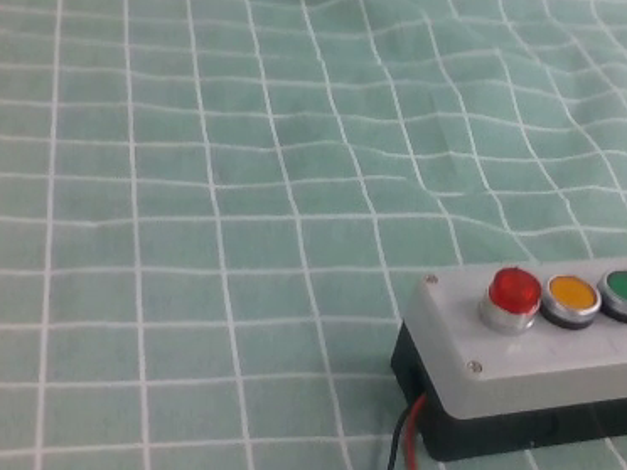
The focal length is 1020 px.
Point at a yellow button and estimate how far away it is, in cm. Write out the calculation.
Pixel: (568, 290)
Endpoints: (551, 293), (595, 293)
Apparent span = 595 − 551 = 44 px
Real span ≈ 2.3 cm
Depth = focal length × real span ÷ apparent span = 1020 × 2.3 ÷ 44 = 53.3 cm
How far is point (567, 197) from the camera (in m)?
0.686
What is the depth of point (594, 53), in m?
0.840
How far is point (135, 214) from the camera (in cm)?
60.2
